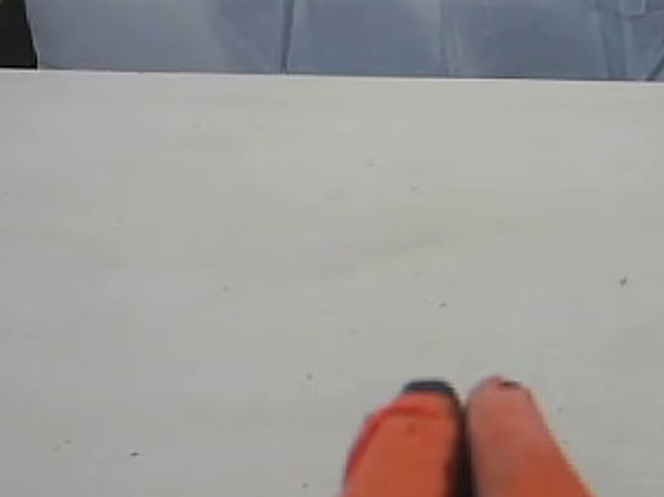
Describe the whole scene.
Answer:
A pale, flat surface with a few small dark specks fills most of the view. Two orange gripper fingers with dark marks at their tips reach in from the bottom, and a bluish-grey material with creases or seams runs along the top.
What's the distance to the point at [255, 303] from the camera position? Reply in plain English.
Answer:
51.0 centimetres, roughly.
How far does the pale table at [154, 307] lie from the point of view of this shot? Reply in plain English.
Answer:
About 51.2 centimetres from the camera.
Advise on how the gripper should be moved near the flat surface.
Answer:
Lower it slowly and stop at light contact so the fingertips don't scrape or press hard on the surface.
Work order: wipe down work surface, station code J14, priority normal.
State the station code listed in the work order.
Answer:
J14
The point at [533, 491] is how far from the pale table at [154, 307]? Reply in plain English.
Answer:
Approximately 43.0 centimetres.
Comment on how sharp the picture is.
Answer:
The picture is soft and low in detail, with blurry edges on the nearest parts.
